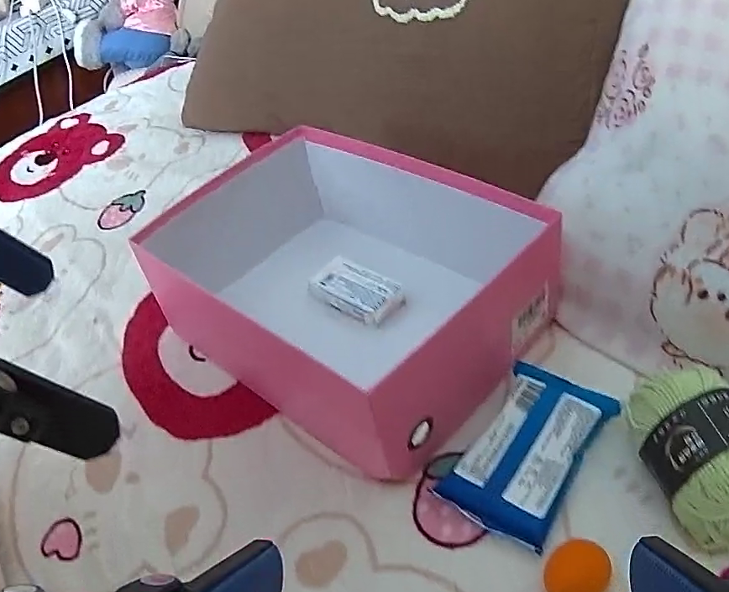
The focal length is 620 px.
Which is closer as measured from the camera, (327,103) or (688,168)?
(688,168)

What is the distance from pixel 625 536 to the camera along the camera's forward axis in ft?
1.100

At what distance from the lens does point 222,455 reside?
431 millimetres

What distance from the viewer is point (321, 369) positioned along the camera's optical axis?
0.349 metres

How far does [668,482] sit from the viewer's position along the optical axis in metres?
0.324

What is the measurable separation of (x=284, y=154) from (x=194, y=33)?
86.9 centimetres

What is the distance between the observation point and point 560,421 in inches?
15.08

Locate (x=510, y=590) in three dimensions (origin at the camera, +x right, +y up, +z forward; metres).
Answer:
(0.082, -0.168, 0.325)

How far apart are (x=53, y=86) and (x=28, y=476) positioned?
1197mm

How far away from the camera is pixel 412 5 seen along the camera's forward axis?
22.56 inches

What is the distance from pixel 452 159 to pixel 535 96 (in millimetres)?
113

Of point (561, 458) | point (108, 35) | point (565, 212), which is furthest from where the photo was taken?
point (108, 35)

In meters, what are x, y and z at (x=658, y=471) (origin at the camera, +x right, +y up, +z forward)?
(0.173, -0.101, 0.333)

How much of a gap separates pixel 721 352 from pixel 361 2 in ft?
1.622

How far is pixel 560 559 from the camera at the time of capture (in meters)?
0.306

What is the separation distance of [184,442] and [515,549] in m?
0.250

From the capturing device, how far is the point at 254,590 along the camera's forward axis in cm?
10.7

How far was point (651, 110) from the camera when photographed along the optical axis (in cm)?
41.9

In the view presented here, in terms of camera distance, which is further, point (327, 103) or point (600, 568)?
point (327, 103)

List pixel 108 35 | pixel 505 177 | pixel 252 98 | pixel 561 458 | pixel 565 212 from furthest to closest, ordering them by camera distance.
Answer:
pixel 108 35, pixel 252 98, pixel 505 177, pixel 565 212, pixel 561 458

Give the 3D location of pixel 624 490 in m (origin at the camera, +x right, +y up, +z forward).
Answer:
(0.164, -0.121, 0.359)

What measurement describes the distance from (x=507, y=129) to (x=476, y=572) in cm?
38.0

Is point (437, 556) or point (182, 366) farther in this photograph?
point (182, 366)
